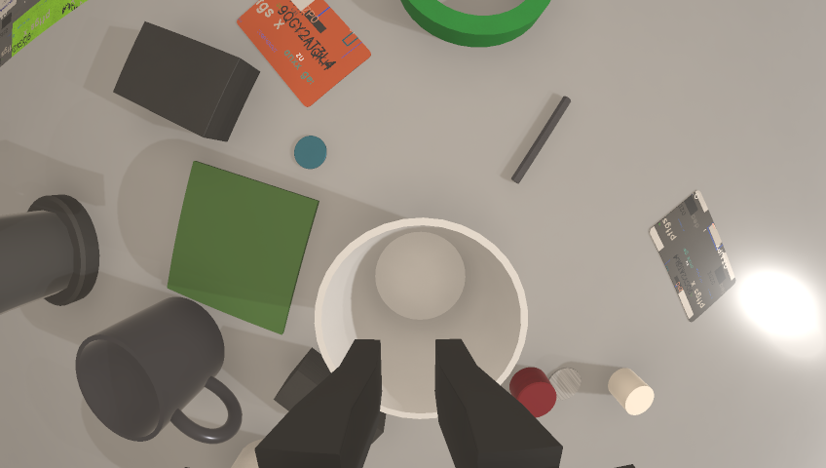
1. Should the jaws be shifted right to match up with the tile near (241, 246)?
no
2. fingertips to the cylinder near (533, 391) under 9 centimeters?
no
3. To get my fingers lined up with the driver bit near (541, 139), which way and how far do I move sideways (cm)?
right by 8.3 centimeters
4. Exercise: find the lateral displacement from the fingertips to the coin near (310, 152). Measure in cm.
left by 6.1 centimeters
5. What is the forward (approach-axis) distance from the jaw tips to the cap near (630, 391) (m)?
0.098 meters
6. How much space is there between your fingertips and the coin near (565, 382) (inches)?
7.3 inches
